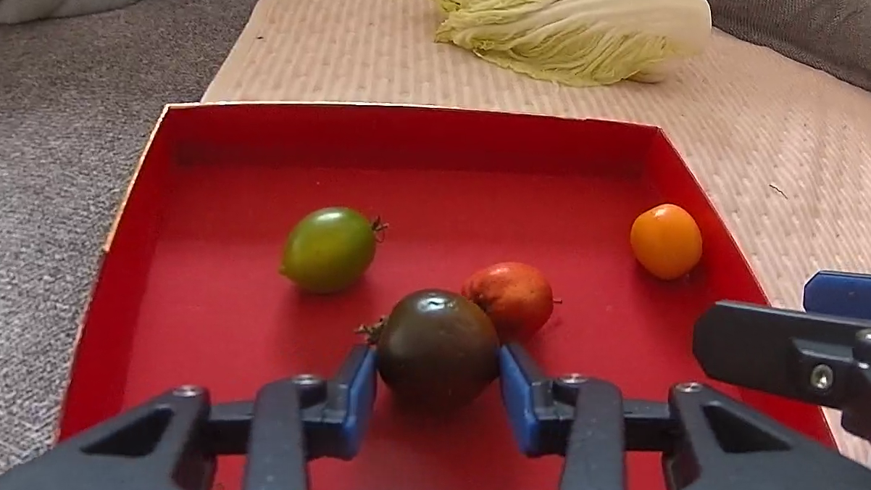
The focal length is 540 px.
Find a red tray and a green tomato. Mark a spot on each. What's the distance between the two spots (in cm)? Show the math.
Red tray: pixel (190, 301), depth: about 18.3 cm
Green tomato: pixel (331, 246), depth: about 18.4 cm
Gap across the image: about 5.8 cm
Depth gap = 18.4 - 18.3 = 0.1 cm
Total distance = sqrt(gap across the image^2 + depth gap^2) = sqrt(5.8^2 + 0.1^2) = 5.8 cm
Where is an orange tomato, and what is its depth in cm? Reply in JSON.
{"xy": [665, 235], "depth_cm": 21.3}
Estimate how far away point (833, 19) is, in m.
0.424
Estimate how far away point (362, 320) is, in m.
0.191
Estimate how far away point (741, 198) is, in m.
0.278
